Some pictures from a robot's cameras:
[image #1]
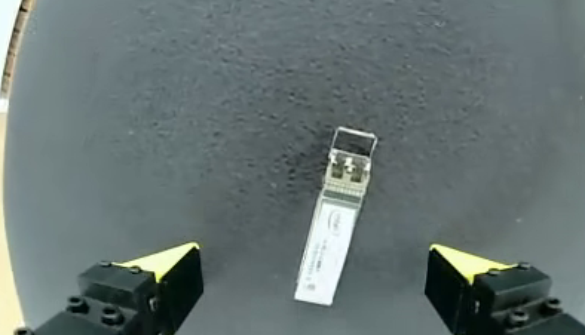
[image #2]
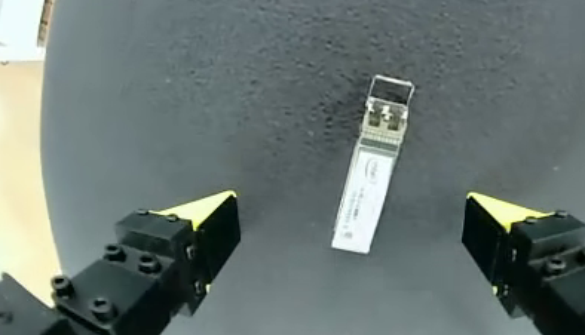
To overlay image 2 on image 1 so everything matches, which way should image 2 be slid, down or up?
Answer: down
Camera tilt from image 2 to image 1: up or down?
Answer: up
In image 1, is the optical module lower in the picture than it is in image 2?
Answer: yes
